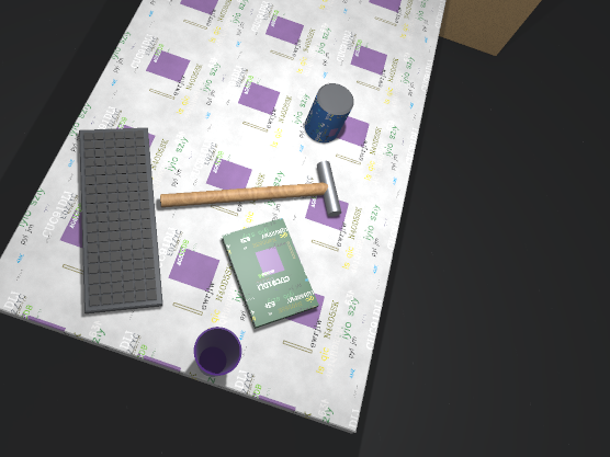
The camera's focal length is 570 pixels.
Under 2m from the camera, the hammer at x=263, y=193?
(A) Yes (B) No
(A) Yes
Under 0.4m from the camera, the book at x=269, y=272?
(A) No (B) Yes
(A) No
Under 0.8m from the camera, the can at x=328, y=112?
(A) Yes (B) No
(B) No
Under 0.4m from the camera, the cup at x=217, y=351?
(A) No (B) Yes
(A) No
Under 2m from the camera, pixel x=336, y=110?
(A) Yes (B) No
(A) Yes
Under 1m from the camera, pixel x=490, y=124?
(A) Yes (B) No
(B) No
